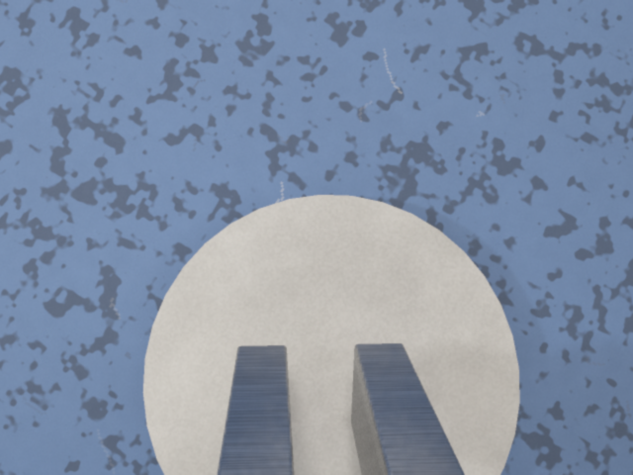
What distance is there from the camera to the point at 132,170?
14.7 centimetres

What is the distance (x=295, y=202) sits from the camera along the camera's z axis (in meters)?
0.14

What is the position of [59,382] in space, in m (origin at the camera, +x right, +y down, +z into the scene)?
(-0.061, 0.034, 0.138)

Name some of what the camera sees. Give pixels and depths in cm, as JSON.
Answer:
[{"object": "coaster", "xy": [319, 310], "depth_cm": 14.2}]

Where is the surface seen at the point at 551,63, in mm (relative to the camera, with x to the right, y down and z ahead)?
(61, -45, 160)

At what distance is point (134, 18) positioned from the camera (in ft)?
0.50

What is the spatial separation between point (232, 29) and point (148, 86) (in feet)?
0.09

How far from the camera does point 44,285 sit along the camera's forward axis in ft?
0.46

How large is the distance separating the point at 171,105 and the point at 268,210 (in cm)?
3.7

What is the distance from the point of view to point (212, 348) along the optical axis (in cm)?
13.9

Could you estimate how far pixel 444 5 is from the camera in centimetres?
15.9

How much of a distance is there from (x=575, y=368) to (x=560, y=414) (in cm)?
1.2

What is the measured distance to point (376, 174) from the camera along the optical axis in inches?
5.98

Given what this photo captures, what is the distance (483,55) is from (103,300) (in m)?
0.11

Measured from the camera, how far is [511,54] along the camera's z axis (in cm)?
15.9
